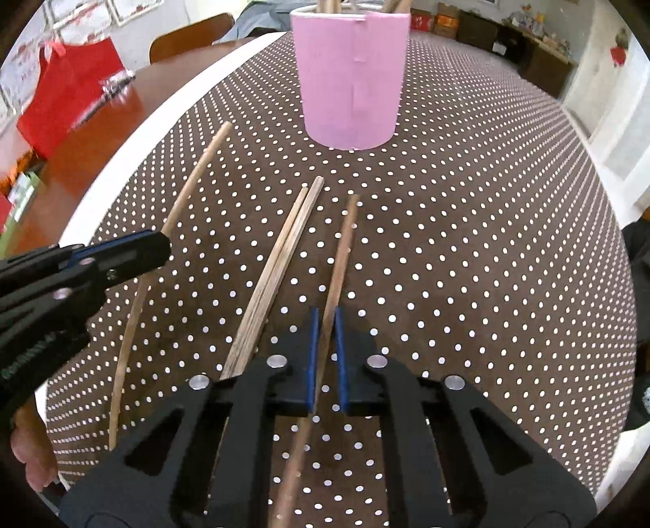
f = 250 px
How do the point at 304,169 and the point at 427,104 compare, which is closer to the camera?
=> the point at 304,169
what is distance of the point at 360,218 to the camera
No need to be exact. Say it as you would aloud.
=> seven inches
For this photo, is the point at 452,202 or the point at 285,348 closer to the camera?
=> the point at 285,348
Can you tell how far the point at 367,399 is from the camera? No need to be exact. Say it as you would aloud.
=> three inches
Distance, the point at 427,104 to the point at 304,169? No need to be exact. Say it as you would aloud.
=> seven inches
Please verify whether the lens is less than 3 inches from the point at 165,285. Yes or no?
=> no
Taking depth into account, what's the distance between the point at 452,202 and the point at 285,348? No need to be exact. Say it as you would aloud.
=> six inches
